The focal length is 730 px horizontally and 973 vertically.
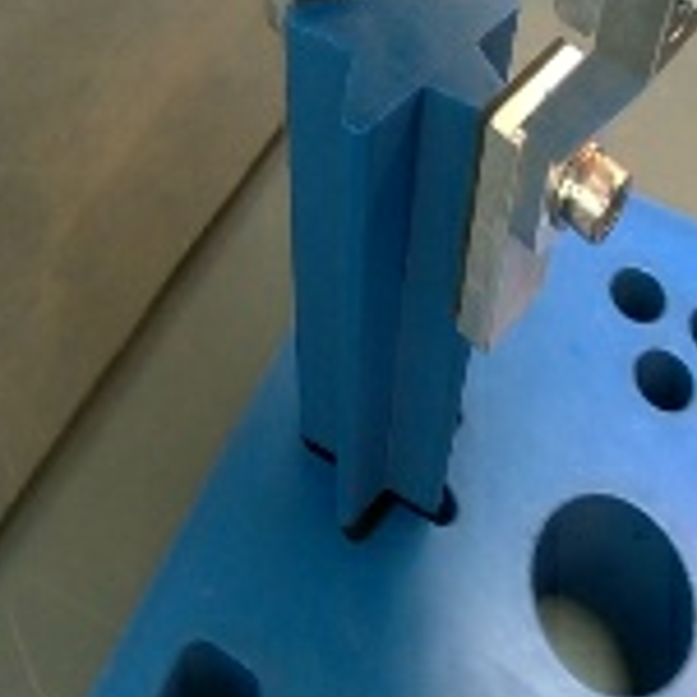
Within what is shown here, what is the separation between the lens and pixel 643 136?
1.144 feet

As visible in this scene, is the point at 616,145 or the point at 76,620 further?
the point at 616,145

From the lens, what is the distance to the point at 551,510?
194mm

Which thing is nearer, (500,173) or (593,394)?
(500,173)

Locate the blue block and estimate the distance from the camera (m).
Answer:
(426, 690), 0.170 m

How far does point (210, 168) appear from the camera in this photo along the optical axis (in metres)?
0.307

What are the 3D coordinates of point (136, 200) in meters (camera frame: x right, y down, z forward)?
(-0.082, -0.043, 0.281)

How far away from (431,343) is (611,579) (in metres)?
0.105

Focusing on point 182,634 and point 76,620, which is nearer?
point 182,634

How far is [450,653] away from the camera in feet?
0.573

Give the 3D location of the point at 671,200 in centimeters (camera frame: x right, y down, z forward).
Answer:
(14.8, -5.1, 32.7)

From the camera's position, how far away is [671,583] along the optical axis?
0.192 metres

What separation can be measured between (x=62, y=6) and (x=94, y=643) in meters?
0.172

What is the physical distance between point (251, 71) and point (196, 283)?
0.082 metres

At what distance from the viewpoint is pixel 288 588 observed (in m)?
0.182

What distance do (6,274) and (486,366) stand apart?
0.161 meters

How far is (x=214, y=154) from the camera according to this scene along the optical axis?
1.014 ft

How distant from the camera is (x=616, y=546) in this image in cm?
20.5
